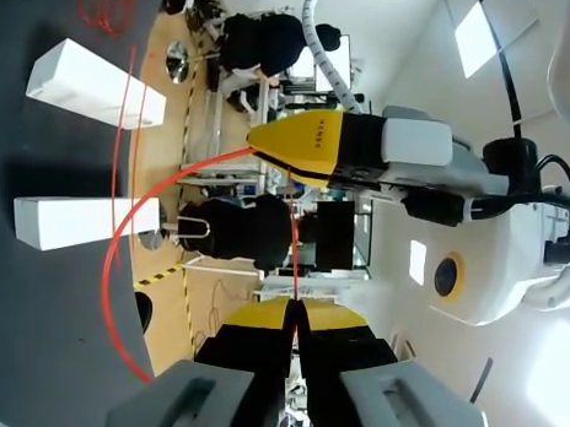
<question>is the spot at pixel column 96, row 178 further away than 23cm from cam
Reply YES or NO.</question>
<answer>YES.</answer>
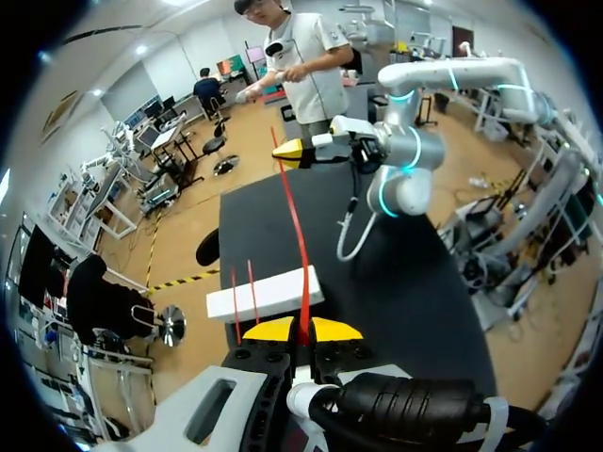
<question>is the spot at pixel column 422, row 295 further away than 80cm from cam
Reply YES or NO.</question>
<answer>NO.</answer>
